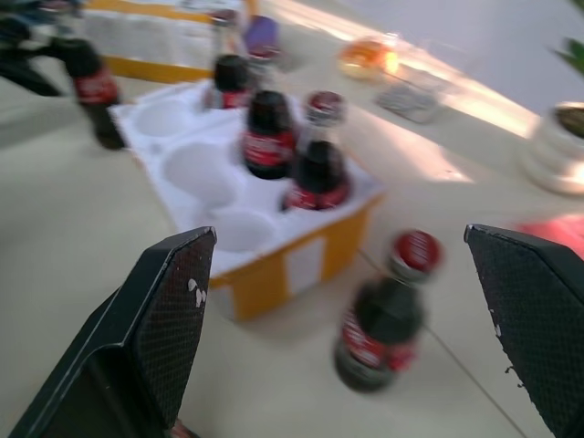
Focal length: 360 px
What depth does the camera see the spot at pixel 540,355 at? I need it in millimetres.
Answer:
72 mm.
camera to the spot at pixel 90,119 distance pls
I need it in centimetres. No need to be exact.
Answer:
44 cm.
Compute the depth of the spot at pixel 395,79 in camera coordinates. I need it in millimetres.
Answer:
582 mm.
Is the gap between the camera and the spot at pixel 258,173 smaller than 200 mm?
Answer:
No.
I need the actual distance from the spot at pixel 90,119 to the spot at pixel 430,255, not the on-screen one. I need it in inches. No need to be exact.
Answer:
17 in.
